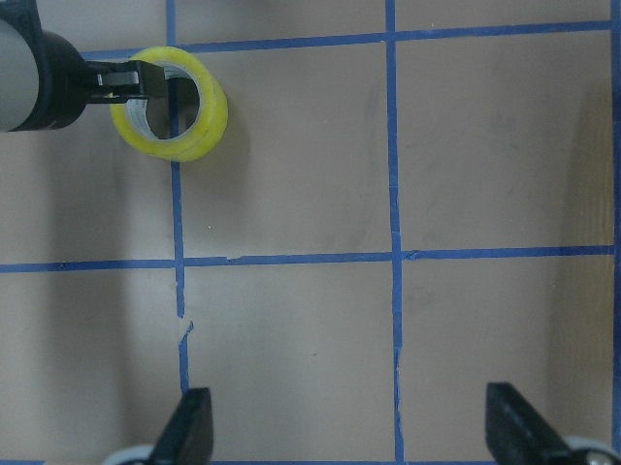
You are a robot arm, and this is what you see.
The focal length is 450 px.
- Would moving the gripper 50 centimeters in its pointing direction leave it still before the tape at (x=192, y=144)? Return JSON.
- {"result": false}
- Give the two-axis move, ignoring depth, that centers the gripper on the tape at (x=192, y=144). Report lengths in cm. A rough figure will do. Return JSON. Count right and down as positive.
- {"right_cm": -14, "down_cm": -12}
